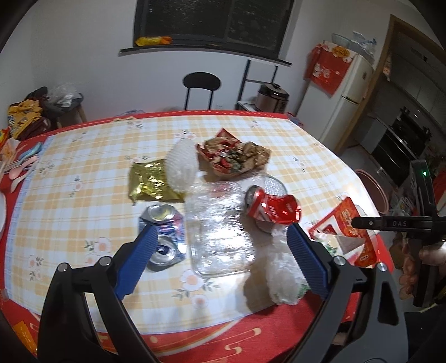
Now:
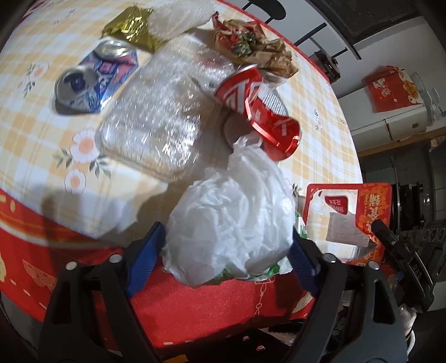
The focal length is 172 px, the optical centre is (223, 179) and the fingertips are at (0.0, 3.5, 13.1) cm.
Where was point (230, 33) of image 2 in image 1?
[218, 158]
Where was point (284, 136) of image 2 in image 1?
[291, 212]
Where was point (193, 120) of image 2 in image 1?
[242, 233]
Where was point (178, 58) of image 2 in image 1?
[203, 198]
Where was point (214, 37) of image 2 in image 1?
[211, 167]
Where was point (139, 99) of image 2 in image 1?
[203, 238]
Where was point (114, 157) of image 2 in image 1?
[214, 276]
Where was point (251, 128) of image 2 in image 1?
[275, 223]
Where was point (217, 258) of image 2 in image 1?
[297, 279]
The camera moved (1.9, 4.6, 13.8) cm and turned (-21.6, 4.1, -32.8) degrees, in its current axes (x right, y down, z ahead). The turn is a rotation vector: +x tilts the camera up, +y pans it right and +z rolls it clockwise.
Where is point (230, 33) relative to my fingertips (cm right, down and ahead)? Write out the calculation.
Same point in image 1: (218, 158)
Lens distortion: too large to triangulate
Depth ≈ 18.9 cm
Right of the camera ≈ 1.1 cm
Down from the camera ≈ -22.0 cm
Offset = (right, down, depth) − fingertips = (1.1, -22.0, 18.9) − (0.0, 3.5, 13.1) = (1.1, -25.5, 5.8) cm
Between the fingers? no
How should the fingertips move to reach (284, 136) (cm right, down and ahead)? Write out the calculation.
Same point in image 1: (291, 212)
Lens distortion: too large to triangulate
Depth ≈ 15.7 cm
Right of the camera ≈ 6.0 cm
Down from the camera ≈ -4.2 cm
Offset = (right, down, depth) − fingertips = (6.0, -4.2, 15.7) − (0.0, 3.5, 13.1) = (6.0, -7.7, 2.6) cm
Between the fingers? no
